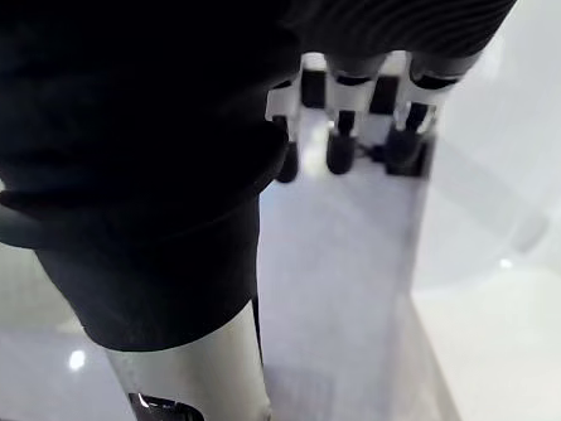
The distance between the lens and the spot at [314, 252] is 0.586 meters.
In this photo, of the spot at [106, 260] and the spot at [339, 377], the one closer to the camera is the spot at [106, 260].
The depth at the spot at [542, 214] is 0.359 meters.
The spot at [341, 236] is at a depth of 0.572 meters.
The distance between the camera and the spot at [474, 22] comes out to 0.069 meters.
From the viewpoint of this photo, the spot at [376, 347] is 0.585 meters away.
